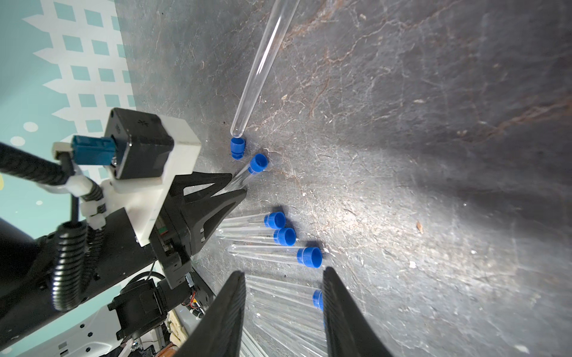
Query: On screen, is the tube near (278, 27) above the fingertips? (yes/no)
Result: Yes
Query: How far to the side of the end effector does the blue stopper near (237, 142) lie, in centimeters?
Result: Left by 5.0 centimeters
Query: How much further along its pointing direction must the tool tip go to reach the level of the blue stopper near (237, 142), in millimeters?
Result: 145 millimeters
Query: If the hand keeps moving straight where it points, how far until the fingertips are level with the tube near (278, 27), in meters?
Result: 0.125 meters
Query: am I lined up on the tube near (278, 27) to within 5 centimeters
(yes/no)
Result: No
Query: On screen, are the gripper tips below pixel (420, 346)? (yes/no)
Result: No
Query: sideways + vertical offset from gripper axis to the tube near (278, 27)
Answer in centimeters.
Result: Left by 0.4 centimeters / up by 11.3 centimeters
